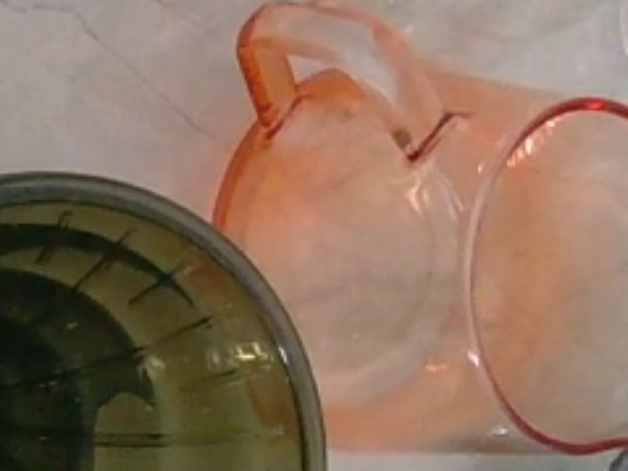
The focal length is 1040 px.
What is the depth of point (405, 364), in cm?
21.9
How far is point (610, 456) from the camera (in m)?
0.34
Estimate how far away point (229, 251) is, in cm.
17.5
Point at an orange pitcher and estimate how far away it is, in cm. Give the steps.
Location: (395, 185)
Edges: (457, 447), (465, 74)
Span in the image = √((465 − 457)² + (447 − 74)²) = 373 px
Real span ≈ 8.1 cm
Depth = focal length × real span ÷ span in the image = 1040 × 8.1 ÷ 373 = 22.6 cm
